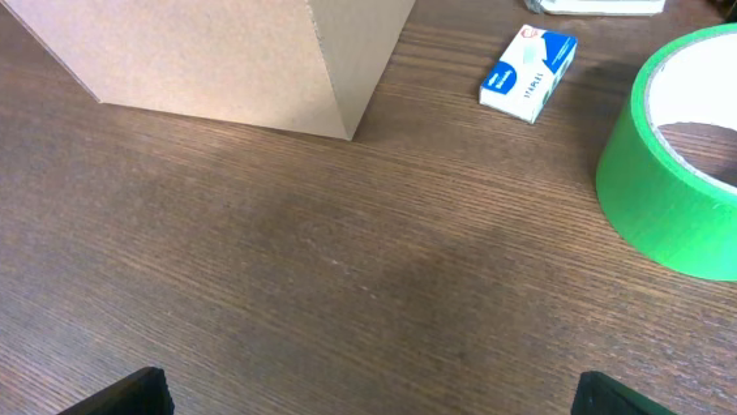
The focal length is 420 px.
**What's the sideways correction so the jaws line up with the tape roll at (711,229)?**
Right 120 mm

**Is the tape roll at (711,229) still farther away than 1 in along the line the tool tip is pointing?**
Yes

